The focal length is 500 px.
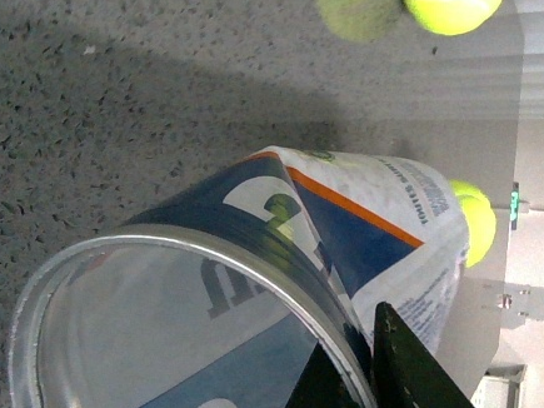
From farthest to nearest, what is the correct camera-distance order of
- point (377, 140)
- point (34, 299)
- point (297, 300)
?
point (377, 140) > point (34, 299) > point (297, 300)

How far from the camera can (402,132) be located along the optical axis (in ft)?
1.190

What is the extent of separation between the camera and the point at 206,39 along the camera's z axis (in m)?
0.174

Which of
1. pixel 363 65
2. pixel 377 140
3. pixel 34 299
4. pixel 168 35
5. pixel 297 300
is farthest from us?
pixel 377 140

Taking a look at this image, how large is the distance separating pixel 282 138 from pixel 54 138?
0.110m

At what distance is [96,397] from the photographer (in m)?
0.115

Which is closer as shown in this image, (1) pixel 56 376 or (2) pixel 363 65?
(1) pixel 56 376

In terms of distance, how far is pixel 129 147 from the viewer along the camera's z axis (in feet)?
0.486

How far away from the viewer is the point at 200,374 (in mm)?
122

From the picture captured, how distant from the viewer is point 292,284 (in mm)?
76

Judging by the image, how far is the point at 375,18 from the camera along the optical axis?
0.995 feet

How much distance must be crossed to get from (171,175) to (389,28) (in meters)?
0.222

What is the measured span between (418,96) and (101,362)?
1.116 feet

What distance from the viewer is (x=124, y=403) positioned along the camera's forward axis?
0.380 feet

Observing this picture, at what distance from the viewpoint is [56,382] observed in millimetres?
113

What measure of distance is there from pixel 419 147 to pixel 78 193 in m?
0.324

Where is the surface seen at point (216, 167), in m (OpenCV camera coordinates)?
(-0.020, -0.013, 0.183)

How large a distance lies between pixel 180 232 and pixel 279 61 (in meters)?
0.153

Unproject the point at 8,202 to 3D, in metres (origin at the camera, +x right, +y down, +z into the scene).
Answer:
(-0.061, 0.000, 0.119)

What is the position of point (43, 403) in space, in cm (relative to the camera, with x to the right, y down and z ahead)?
(-5.1, 4.5, 11.3)

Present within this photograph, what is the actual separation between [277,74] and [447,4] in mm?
159

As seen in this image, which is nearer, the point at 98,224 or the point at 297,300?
the point at 297,300

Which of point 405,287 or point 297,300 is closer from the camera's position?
point 297,300
